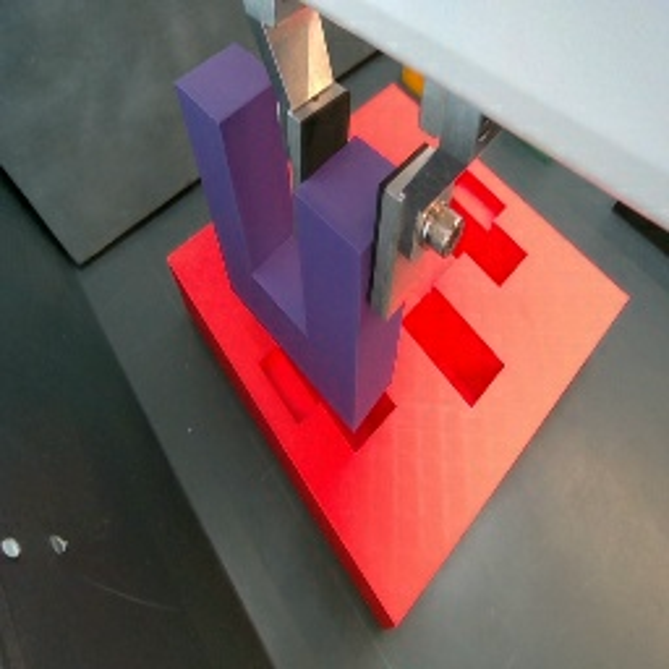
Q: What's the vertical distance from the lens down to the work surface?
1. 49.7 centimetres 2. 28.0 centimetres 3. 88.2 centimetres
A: 2. 28.0 centimetres
